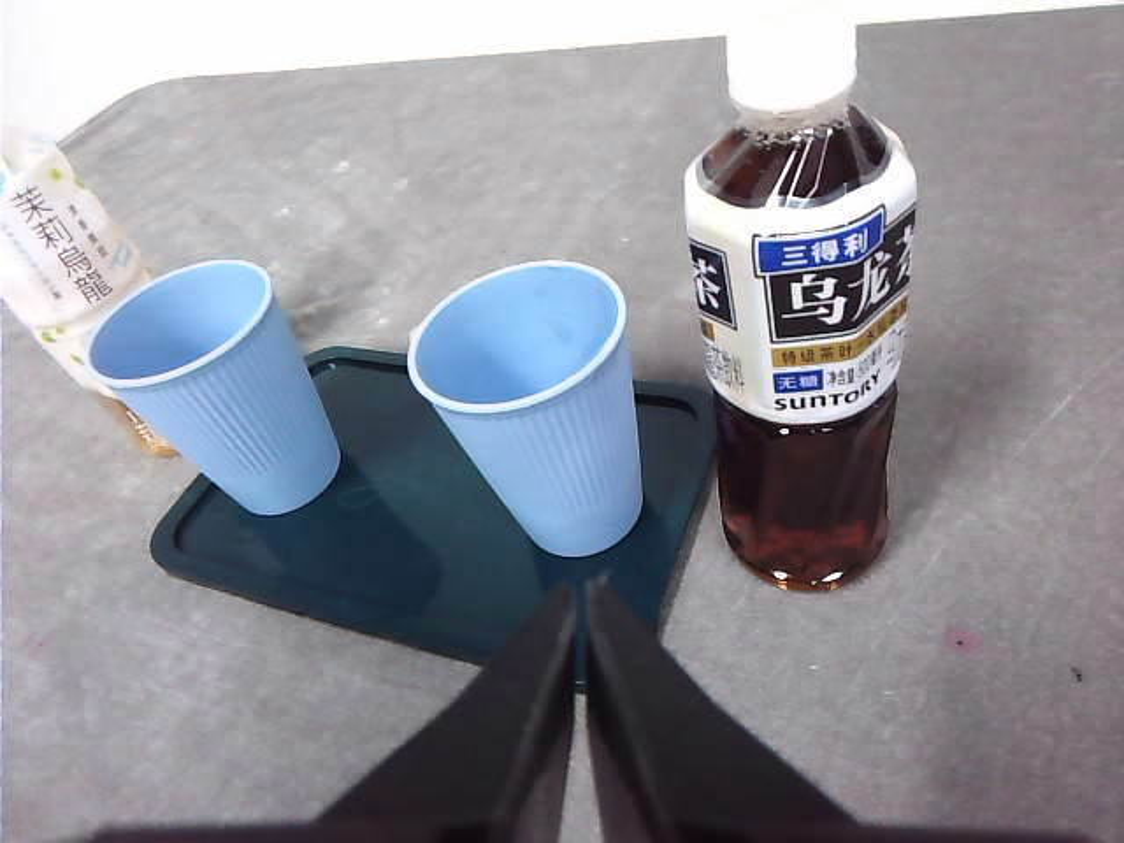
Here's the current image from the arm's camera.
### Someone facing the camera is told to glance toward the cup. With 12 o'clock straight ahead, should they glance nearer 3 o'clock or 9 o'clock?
3 o'clock

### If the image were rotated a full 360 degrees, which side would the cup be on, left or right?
left

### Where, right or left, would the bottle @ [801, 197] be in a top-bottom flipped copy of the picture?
right

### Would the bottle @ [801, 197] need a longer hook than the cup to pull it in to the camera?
no

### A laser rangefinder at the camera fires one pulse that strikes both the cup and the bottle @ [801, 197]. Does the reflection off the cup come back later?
yes

